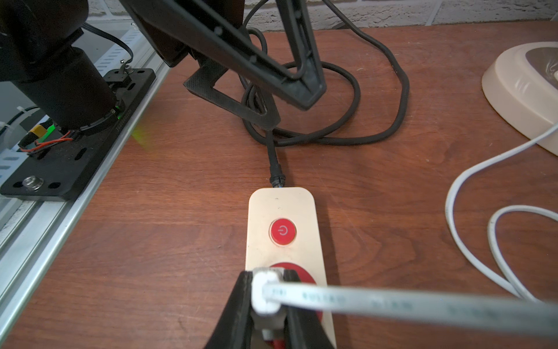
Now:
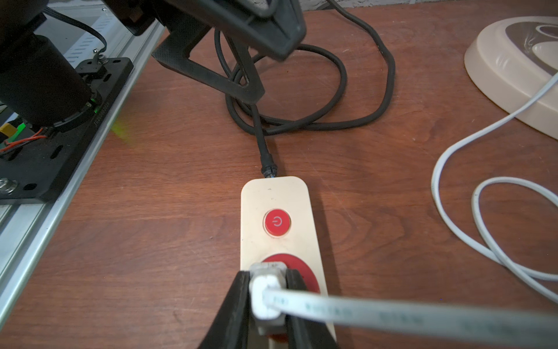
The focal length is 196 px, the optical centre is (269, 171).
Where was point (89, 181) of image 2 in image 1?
[108, 183]
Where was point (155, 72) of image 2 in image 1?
[175, 83]
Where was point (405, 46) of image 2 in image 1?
[420, 67]
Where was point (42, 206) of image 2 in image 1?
[63, 204]
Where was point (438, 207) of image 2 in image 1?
[452, 232]
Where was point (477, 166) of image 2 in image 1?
[495, 192]
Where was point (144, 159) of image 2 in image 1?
[159, 165]
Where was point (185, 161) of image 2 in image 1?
[198, 169]
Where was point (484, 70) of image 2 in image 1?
[502, 94]
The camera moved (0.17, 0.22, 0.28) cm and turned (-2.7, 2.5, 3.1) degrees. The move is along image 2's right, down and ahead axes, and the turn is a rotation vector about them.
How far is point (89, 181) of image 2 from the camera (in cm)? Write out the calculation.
Same point in image 1: (108, 183)
Lens distortion: small
Corrected for the turn = (108, 183) rotated by (2.7, -2.5, -3.1) degrees = (94, 183)
Disparity in x = 94 - 89 = 5 px, too small to triangulate
Depth by eye ≈ 17.3 cm
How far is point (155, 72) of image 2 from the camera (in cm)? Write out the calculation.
Same point in image 1: (175, 83)
Lens distortion: small, but non-square pixels can throw off triangulation
Depth by eye ≈ 25.1 cm
